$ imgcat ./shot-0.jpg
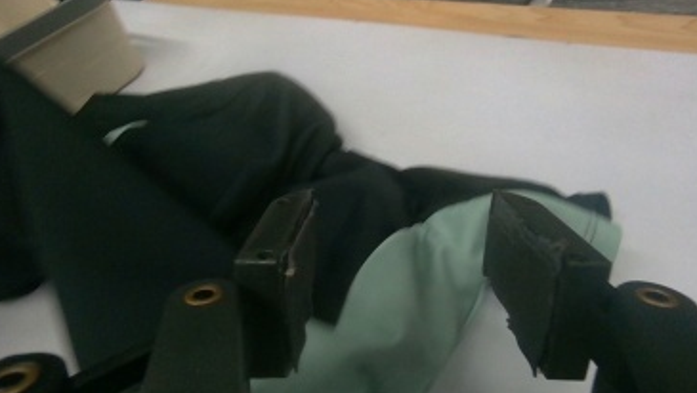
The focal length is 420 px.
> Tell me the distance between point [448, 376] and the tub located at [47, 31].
0.395 metres
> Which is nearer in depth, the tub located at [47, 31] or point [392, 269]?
point [392, 269]
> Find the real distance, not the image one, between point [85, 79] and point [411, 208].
0.333 metres
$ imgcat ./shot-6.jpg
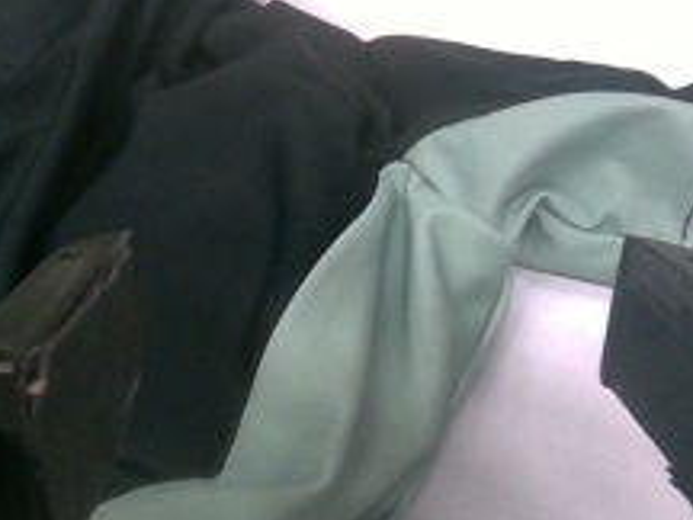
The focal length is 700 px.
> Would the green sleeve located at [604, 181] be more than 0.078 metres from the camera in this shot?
yes
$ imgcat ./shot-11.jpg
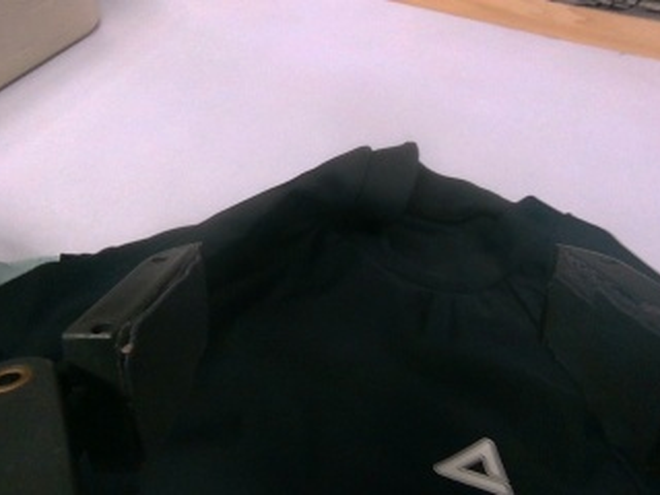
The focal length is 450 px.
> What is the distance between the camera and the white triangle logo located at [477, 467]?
0.153 metres
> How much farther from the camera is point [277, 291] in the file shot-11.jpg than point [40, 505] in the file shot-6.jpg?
0.136 metres
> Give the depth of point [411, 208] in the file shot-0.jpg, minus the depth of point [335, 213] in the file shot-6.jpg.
0.042 metres
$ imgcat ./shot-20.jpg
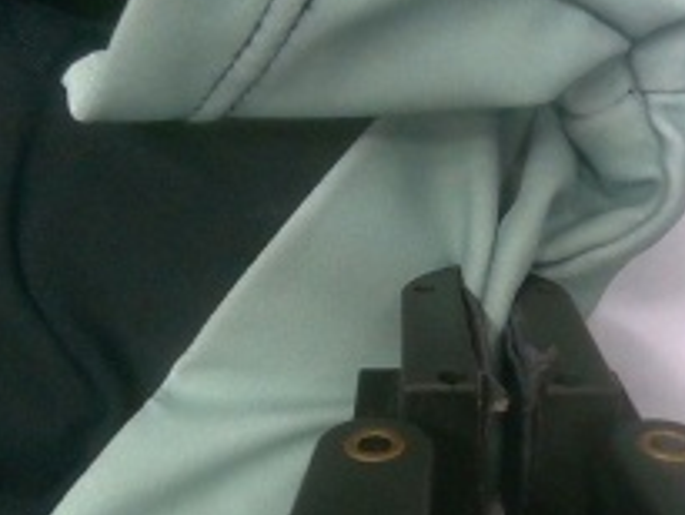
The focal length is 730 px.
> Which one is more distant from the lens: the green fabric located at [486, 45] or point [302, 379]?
point [302, 379]
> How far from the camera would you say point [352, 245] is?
0.113 metres
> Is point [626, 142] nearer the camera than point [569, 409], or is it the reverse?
point [569, 409]
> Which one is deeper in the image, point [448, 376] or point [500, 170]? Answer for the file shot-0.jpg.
point [500, 170]
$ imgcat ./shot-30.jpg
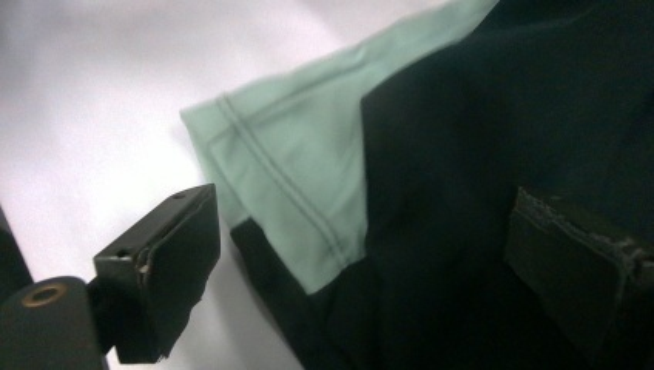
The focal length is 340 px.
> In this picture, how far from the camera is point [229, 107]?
0.126 metres
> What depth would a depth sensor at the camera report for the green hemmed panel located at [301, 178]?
0.101 metres
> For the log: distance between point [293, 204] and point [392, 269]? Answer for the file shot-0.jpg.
0.096 metres
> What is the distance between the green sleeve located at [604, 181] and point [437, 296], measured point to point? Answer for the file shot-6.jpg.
0.052 metres
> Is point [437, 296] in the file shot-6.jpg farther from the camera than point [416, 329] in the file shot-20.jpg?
yes
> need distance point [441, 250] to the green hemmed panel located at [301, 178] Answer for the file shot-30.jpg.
0.045 metres
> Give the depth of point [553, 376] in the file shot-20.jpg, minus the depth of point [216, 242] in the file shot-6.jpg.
-0.108 metres
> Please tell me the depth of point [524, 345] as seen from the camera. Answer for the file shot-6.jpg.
0.183 metres
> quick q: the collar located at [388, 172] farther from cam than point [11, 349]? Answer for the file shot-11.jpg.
yes
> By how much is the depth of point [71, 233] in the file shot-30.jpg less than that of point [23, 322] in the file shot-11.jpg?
0.078 metres
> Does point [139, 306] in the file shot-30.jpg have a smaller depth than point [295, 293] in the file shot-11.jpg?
yes
